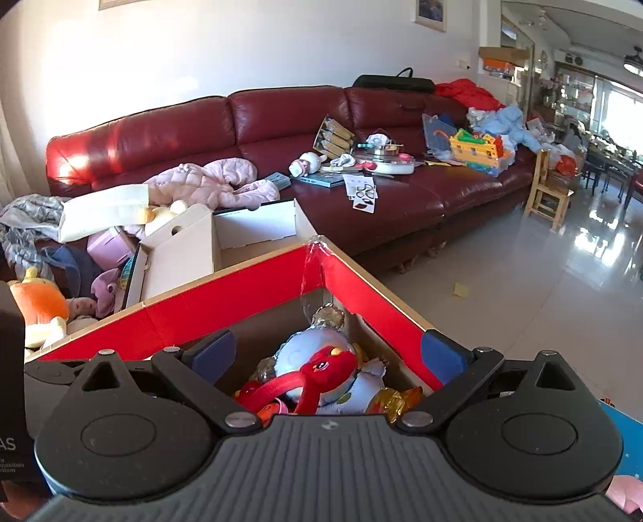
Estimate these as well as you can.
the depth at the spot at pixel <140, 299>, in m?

0.588 meters

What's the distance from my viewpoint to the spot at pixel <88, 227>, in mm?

660 millimeters

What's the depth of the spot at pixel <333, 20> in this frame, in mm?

1415 millimeters

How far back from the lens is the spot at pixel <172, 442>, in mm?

44 millimeters

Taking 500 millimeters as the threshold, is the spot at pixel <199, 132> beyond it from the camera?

yes

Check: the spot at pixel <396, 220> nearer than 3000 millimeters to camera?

yes

